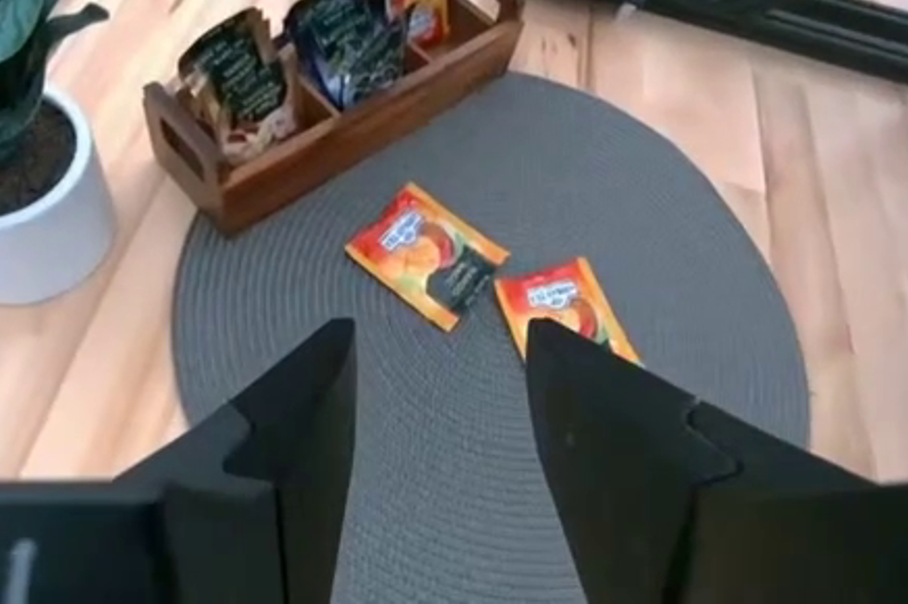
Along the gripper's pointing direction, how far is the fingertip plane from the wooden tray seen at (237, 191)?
0.245 m.

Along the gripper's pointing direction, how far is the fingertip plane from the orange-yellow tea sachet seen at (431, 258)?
0.270 m.

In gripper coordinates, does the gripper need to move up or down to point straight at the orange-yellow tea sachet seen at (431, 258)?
Down.

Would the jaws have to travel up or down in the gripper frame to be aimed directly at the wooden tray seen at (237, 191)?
Down.

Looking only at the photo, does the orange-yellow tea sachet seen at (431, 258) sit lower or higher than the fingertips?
Higher.

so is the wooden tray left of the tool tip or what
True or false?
True.

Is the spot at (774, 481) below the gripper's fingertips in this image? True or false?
True.

